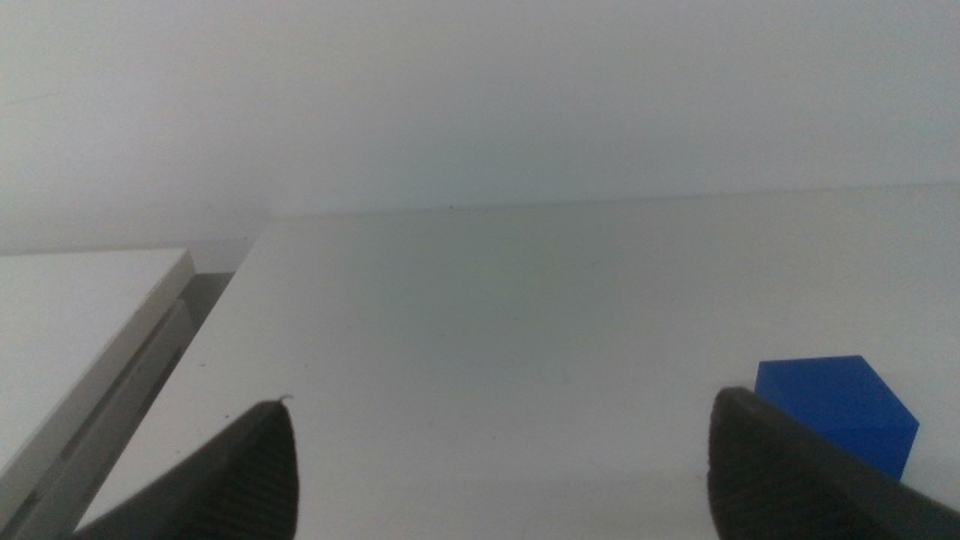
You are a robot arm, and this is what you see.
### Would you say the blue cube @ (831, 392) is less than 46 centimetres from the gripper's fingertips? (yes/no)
yes

